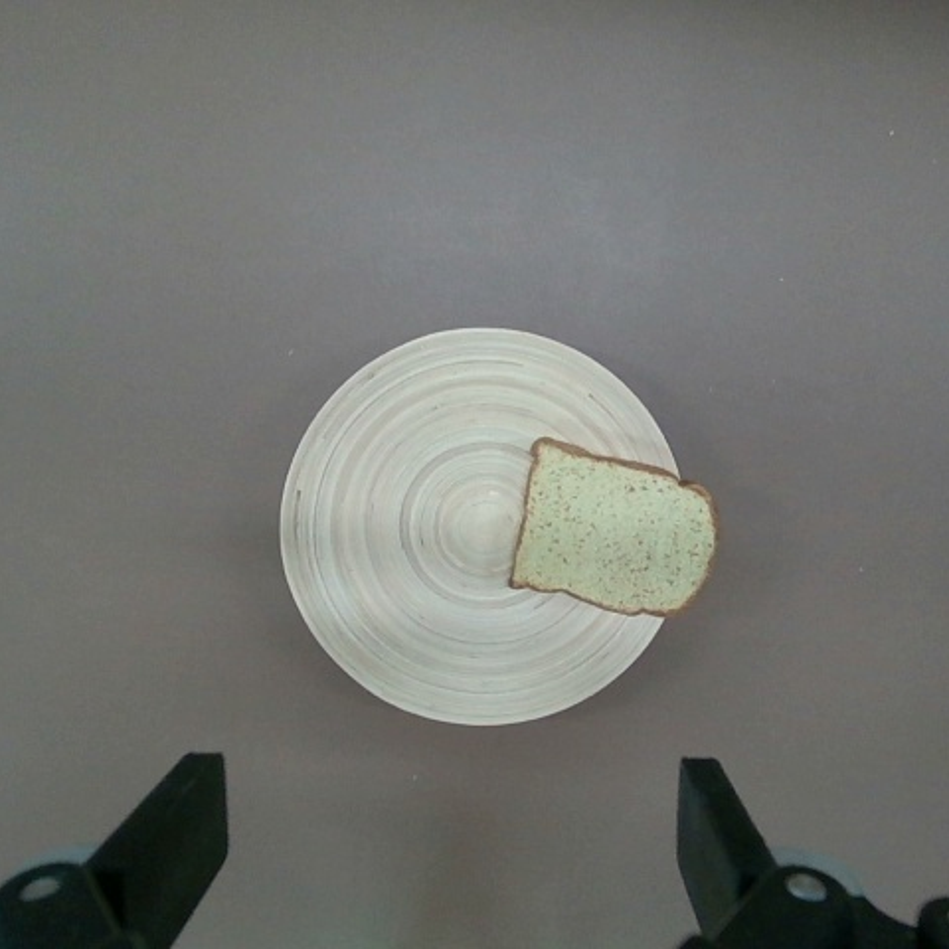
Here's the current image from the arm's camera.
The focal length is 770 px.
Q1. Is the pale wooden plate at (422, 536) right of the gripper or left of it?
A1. left

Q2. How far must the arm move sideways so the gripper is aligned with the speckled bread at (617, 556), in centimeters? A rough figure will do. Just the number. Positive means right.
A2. 9

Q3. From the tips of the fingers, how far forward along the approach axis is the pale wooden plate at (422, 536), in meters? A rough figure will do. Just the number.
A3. 0.43

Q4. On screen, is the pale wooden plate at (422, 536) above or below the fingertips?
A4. above

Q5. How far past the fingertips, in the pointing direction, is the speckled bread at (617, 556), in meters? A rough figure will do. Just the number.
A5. 0.39

